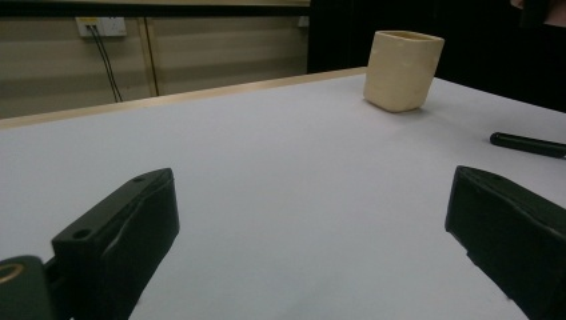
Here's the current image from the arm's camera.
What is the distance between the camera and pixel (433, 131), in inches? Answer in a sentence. Pixel (433, 131) has a depth from the camera of 15.8 in.
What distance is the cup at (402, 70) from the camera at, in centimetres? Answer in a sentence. Relative to the camera, the cup at (402, 70) sits at a depth of 41.1 cm.
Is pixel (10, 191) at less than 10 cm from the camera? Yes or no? No
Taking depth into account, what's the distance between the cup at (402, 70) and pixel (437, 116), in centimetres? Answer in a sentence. distance from the cup at (402, 70) to pixel (437, 116) is roughly 10.2 cm
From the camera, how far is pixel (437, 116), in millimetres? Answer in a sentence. From the lens, pixel (437, 116) is about 452 mm away.
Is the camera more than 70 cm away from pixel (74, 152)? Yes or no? No
